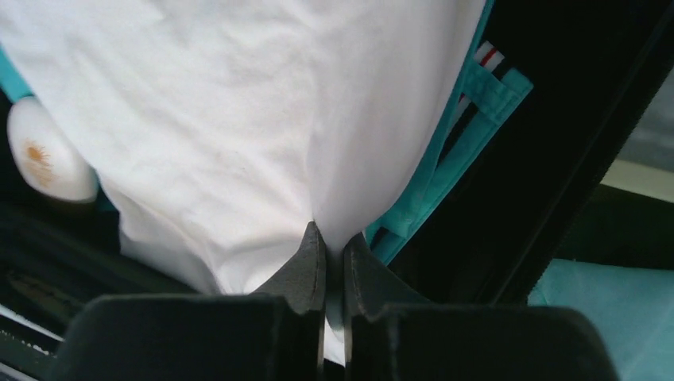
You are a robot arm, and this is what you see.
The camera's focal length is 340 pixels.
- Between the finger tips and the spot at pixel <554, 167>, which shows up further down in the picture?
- The finger tips
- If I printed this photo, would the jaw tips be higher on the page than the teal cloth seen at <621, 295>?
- Yes
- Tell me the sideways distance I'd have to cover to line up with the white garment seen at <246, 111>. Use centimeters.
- Left 4.6 centimeters
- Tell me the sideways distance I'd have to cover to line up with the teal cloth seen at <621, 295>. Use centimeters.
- Right 12.5 centimeters
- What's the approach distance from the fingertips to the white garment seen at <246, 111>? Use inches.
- 2.4 inches
